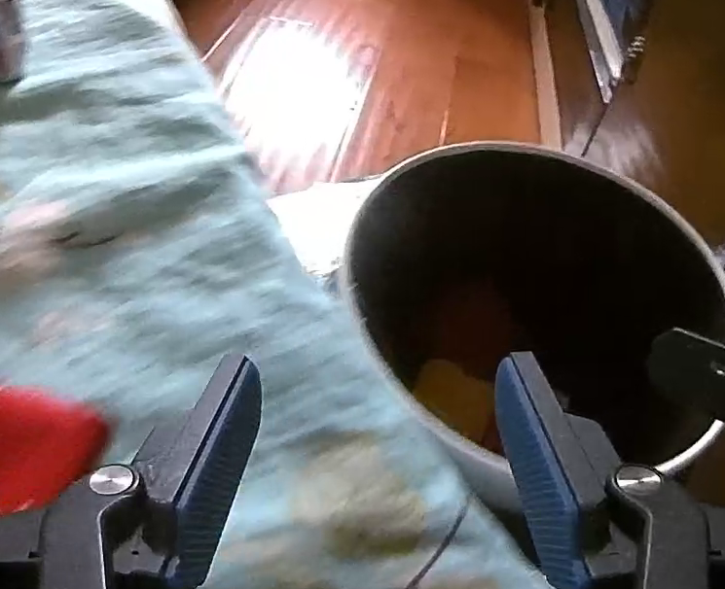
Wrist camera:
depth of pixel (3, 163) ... 21.5 centimetres
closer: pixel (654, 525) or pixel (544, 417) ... pixel (654, 525)
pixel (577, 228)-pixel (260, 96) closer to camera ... pixel (577, 228)
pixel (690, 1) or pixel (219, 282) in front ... pixel (219, 282)
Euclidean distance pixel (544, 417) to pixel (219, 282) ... 12.8 centimetres
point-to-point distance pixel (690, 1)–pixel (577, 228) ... 30.1 centimetres
